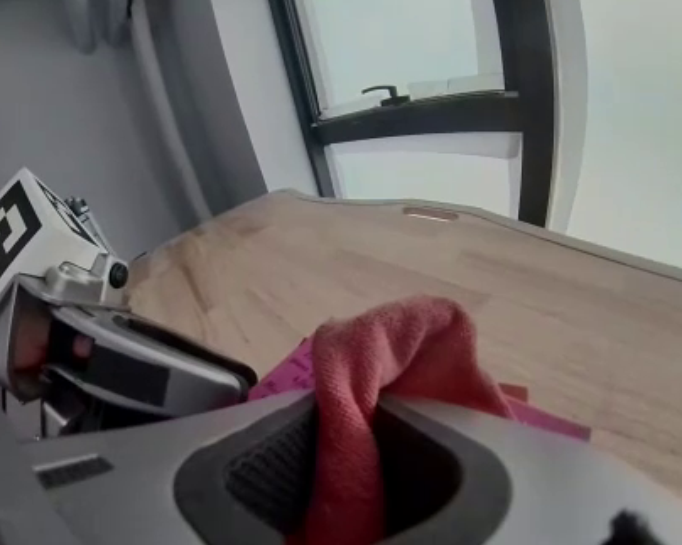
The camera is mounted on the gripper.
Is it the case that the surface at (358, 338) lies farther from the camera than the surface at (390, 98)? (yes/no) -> no
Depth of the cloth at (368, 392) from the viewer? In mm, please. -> 92 mm
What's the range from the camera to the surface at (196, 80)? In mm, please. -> 1045 mm
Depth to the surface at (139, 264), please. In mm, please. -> 650 mm
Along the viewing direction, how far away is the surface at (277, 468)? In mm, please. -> 71 mm
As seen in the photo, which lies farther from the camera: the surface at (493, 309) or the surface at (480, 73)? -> the surface at (480, 73)
